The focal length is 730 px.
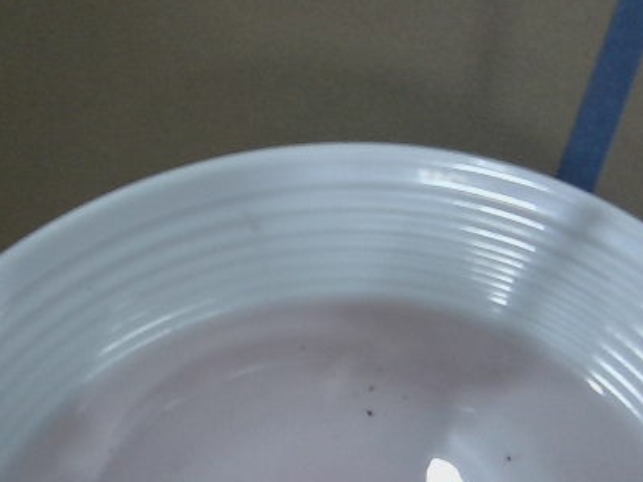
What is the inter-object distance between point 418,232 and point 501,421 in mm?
50

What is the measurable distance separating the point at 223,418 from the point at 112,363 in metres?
0.03

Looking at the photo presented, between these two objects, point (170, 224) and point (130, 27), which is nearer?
point (170, 224)

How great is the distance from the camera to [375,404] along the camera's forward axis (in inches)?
6.25

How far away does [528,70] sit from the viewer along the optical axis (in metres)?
0.17

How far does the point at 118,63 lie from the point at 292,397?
0.266 ft

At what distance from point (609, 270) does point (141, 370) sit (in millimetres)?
90

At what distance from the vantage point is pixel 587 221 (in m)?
0.14

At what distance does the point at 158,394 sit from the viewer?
0.481ft

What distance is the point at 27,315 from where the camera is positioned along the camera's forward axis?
12.5cm

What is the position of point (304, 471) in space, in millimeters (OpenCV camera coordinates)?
(-4, 50, 158)

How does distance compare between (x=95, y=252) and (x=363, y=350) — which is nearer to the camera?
(x=95, y=252)

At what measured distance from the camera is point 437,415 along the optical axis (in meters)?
0.16

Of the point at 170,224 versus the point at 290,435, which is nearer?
the point at 170,224

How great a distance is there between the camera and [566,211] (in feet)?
0.45

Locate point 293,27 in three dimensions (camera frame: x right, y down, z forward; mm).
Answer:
(-6, -46, 162)

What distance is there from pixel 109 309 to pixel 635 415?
0.10 meters

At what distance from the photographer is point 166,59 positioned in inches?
6.23

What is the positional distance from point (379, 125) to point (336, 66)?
1.6cm

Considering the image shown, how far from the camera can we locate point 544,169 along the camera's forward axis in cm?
17.3

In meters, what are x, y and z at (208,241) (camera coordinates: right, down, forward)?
(-0.020, 0.000, 0.130)
